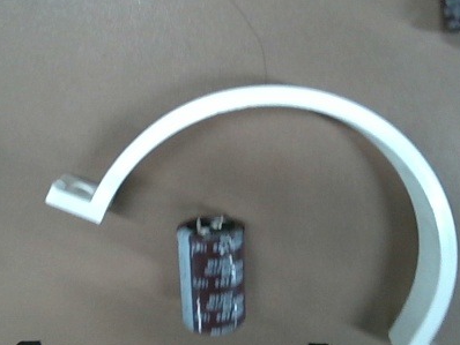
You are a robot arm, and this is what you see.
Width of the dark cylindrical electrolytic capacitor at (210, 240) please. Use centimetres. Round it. about 3 cm
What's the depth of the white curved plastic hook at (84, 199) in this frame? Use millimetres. about 188 mm
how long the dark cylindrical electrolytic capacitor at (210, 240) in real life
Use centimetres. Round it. about 5 cm
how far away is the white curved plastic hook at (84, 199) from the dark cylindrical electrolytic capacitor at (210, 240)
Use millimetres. about 56 mm
